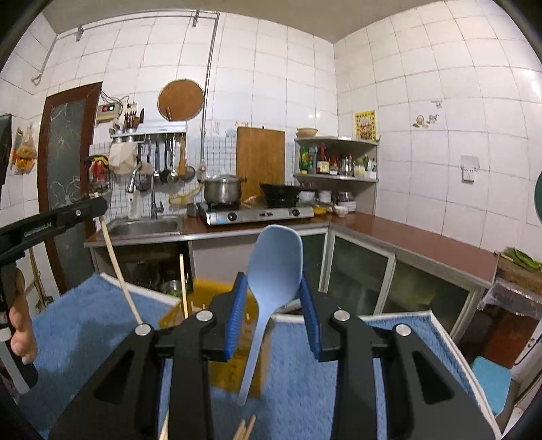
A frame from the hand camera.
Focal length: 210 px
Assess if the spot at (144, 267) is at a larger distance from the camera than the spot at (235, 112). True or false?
False
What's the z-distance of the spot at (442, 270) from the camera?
0.66 m
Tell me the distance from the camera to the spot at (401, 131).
1.31 m
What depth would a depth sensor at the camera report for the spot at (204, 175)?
1.47 m
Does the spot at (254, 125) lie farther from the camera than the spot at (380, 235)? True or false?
True
